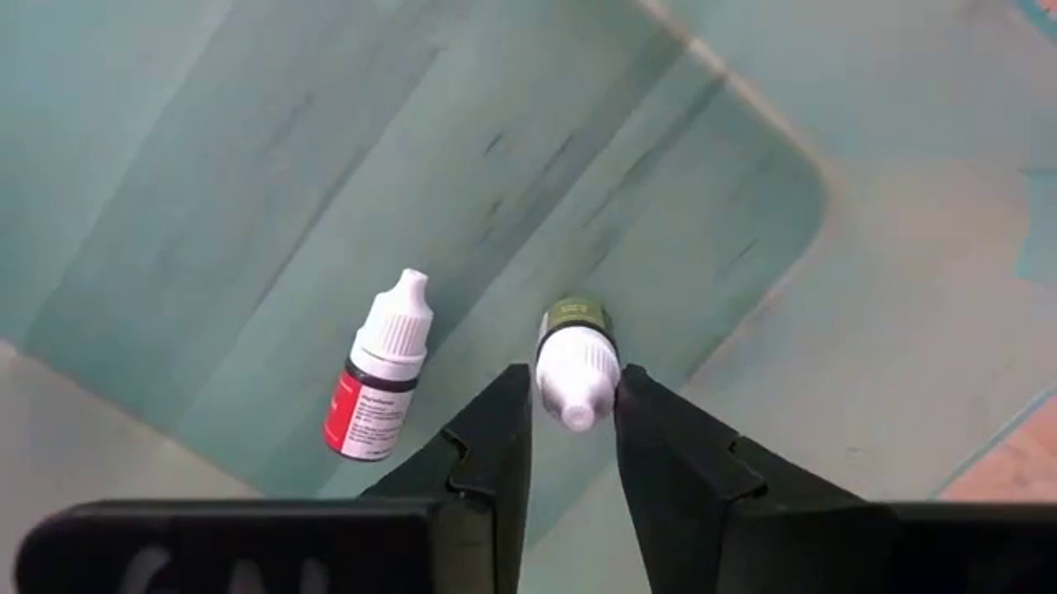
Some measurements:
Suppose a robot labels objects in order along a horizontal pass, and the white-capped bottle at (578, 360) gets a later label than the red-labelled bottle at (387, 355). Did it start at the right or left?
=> left
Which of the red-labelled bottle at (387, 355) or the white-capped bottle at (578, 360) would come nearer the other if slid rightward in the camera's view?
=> the red-labelled bottle
